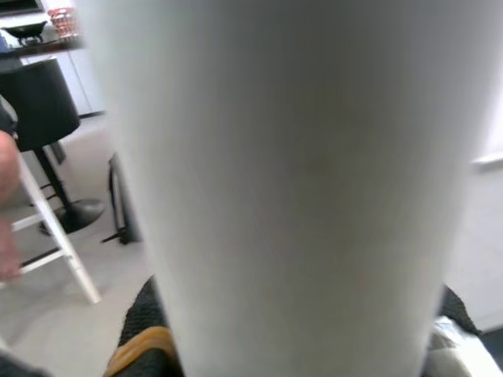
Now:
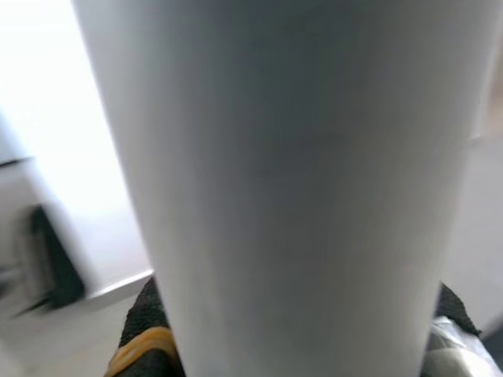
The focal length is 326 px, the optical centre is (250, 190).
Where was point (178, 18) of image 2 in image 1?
out of view
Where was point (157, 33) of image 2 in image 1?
out of view
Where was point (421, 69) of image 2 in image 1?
out of view
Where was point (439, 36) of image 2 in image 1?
out of view
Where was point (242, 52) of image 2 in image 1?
out of view
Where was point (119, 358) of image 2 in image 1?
on the gripper
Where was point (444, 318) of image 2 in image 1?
on the gripper
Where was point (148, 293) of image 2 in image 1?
on the gripper
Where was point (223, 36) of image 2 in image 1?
out of view
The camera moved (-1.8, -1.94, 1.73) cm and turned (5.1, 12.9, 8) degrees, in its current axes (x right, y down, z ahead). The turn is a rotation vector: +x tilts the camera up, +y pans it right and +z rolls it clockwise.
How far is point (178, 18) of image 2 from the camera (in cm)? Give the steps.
Match in image 1: out of view, so can't triangulate
Depth by eye ≈ 4.4 cm
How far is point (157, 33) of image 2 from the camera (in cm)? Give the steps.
Match in image 1: out of view, so can't triangulate
Depth by eye ≈ 4.5 cm
